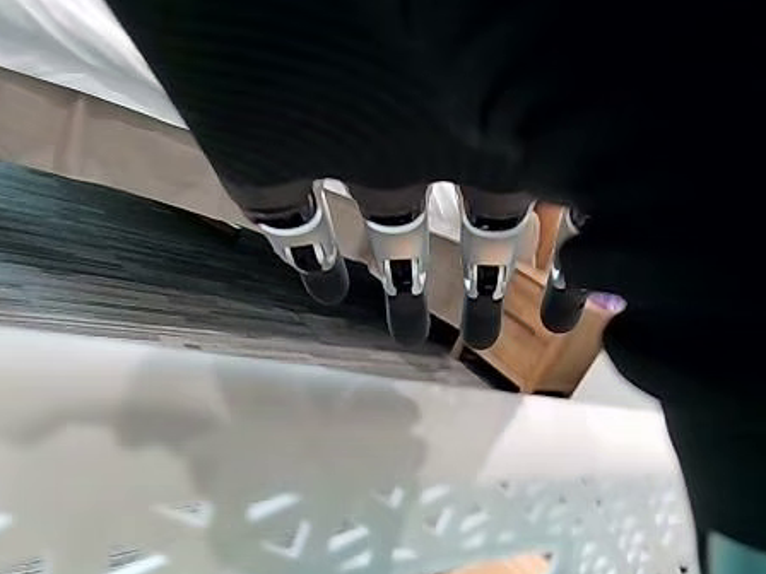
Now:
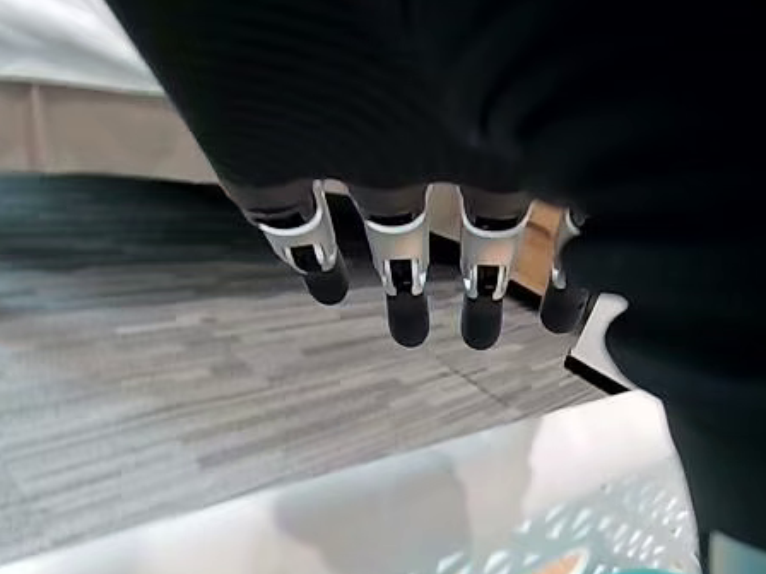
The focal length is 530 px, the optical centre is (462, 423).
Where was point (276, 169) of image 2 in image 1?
on the gripper
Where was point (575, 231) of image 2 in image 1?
on the gripper
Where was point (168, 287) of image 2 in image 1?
[159, 309]
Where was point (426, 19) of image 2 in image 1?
on the gripper
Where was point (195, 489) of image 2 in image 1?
hidden
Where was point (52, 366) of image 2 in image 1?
hidden
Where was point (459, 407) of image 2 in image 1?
hidden
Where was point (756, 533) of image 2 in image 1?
on the gripper
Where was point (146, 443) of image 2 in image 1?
hidden
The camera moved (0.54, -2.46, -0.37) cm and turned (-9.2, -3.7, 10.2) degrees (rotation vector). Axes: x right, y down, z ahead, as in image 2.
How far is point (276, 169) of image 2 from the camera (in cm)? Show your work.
In image 1: it moves with the camera, so can't triangulate
Depth ≈ 8.6 cm
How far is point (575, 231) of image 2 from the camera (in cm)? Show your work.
In image 1: it moves with the camera, so can't triangulate
Depth ≈ 6.9 cm
